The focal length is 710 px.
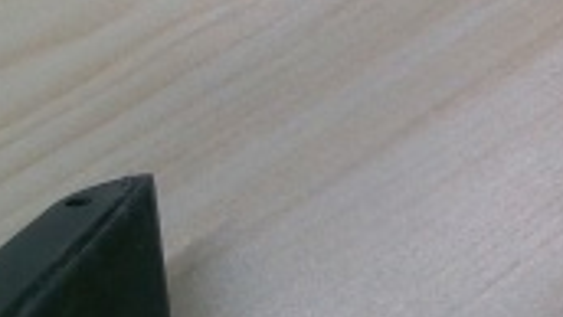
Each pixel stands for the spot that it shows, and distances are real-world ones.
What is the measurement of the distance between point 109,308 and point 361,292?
0.039 metres

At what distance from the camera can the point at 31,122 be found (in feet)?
0.417

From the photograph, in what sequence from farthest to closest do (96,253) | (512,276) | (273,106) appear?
(273,106) > (512,276) > (96,253)

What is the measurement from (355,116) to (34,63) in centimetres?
5.8

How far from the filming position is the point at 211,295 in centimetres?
10.8

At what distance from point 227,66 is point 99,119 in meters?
0.023

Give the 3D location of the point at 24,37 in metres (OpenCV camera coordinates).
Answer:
(-0.045, -0.022, 0.136)

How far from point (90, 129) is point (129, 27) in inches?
0.85

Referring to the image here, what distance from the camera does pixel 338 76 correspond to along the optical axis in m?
0.124

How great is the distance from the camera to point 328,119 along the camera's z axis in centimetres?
12.0

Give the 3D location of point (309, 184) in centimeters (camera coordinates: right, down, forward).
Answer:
(0.5, 0.4, 11.4)

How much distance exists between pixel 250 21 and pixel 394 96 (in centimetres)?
3.1

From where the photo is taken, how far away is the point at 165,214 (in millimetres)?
115

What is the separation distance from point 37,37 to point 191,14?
0.028 m

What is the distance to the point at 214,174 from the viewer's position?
0.385 feet

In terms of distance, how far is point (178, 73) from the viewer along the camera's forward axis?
128 mm

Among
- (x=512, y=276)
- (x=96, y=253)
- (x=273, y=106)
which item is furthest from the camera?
(x=273, y=106)

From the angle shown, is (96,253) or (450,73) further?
(450,73)

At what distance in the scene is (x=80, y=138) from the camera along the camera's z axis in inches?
4.89

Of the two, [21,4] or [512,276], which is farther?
[21,4]

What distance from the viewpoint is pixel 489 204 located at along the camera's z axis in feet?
0.355

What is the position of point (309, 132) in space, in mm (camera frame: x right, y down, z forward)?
(5, -4, 119)

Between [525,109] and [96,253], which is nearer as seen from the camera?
[96,253]
